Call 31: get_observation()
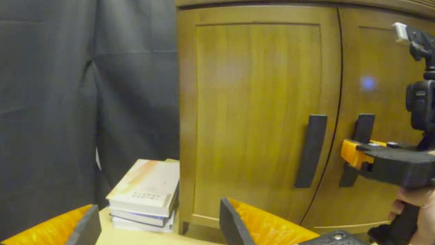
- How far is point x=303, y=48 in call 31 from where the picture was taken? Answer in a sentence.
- From the look of it, point x=303, y=48 in call 31 is 10.6 in from the camera.
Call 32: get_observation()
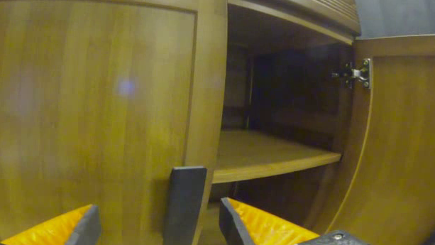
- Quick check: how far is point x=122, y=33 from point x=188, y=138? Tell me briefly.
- Point x=122, y=33 and point x=188, y=138 sit about 4.2 in from each other.
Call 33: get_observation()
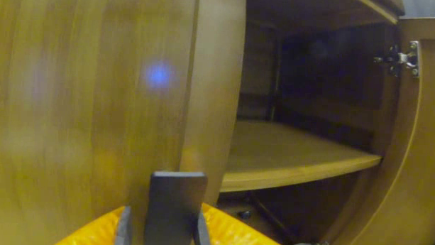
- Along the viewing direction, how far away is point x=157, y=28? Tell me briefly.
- The range from the camera to point x=157, y=28 is 4.0 in.
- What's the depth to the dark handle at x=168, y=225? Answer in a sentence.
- From the lens, the dark handle at x=168, y=225 is about 4.4 in away.
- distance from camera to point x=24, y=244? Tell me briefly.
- The picture puts point x=24, y=244 at a depth of 4.3 in.
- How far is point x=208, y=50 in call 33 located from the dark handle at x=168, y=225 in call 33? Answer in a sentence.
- A string stretched from point x=208, y=50 in call 33 to the dark handle at x=168, y=225 in call 33 would measure 4.3 in.
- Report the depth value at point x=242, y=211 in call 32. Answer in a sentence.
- Point x=242, y=211 in call 32 appears at a camera distance of 4.8 in.
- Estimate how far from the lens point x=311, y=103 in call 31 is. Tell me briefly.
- The depth at point x=311, y=103 in call 31 is 11.4 in.
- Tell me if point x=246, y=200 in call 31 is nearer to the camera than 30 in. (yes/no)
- yes
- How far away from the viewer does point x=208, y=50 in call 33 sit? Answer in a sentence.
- The distance between the lens and point x=208, y=50 in call 33 is 4.4 in.
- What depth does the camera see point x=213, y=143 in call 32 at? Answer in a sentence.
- From where the picture was taken, point x=213, y=143 in call 32 is about 7.6 in away.
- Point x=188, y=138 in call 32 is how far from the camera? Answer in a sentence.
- The camera sees point x=188, y=138 in call 32 at a depth of 7.2 in.
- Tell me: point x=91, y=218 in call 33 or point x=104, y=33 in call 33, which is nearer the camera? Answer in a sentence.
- Between point x=104, y=33 in call 33 and point x=91, y=218 in call 33, the nearer to the camera turns out to be point x=104, y=33 in call 33.
